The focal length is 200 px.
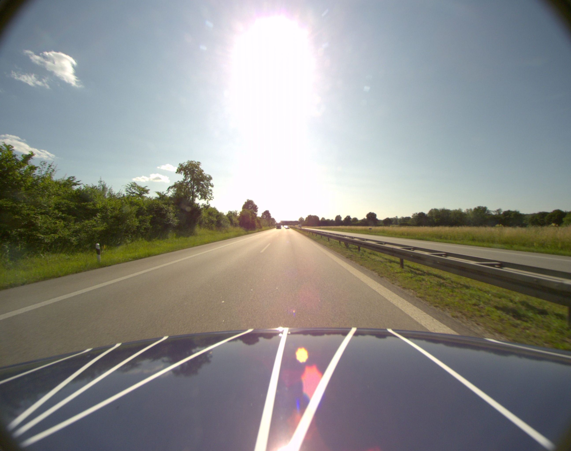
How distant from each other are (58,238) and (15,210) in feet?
6.37

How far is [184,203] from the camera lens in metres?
26.3

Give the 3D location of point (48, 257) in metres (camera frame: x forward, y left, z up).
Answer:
(9.86, 11.71, -1.49)

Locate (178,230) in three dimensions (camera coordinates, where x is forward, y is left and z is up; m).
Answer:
(23.42, 12.66, -0.35)

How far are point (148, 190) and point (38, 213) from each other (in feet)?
54.1

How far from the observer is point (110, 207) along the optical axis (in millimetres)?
15602

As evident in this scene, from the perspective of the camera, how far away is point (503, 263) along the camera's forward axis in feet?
27.7

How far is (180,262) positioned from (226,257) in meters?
2.20

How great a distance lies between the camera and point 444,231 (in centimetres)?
2497

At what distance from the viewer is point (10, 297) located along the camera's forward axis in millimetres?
5239

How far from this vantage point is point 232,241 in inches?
888

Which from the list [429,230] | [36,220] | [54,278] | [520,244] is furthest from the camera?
[429,230]

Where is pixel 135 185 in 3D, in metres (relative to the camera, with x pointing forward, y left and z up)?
(24.86, 18.75, 5.21)

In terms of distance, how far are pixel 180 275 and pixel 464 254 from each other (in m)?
14.6

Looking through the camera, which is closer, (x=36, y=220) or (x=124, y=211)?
(x=36, y=220)

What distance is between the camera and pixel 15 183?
9.83 m

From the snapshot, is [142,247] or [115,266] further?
[142,247]

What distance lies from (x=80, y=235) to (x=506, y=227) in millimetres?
34244

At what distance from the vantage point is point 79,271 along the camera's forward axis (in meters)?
7.92

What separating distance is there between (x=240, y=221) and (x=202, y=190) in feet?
84.1

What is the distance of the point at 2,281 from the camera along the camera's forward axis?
20.2ft

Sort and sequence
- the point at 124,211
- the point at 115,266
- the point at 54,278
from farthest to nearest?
the point at 124,211, the point at 115,266, the point at 54,278

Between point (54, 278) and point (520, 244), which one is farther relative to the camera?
point (520, 244)
